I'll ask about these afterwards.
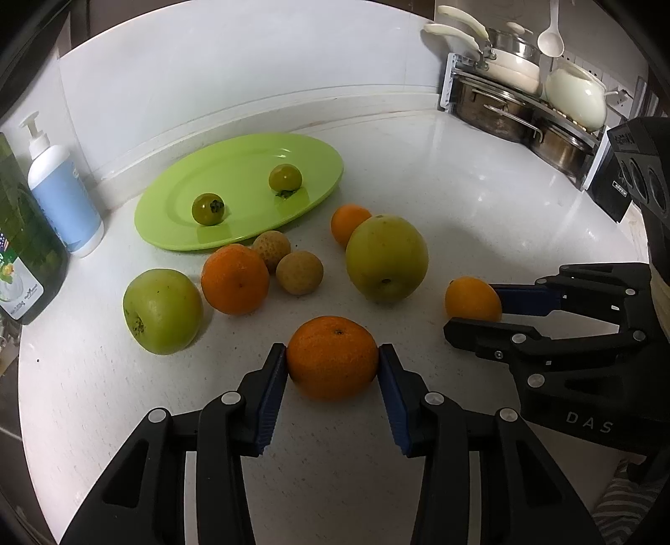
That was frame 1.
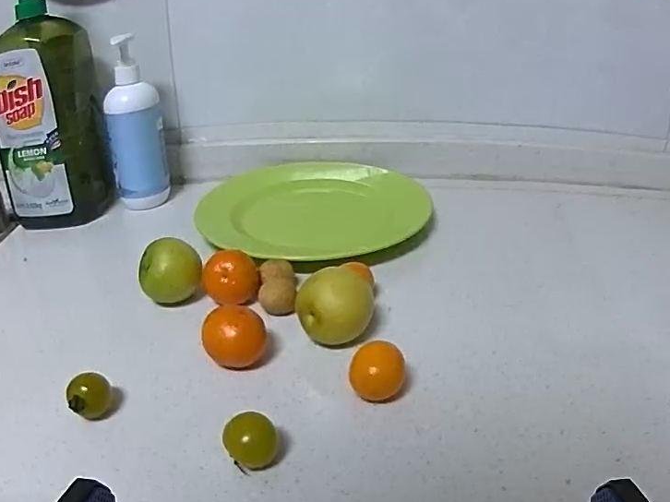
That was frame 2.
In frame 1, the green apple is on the left.
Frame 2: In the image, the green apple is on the left.
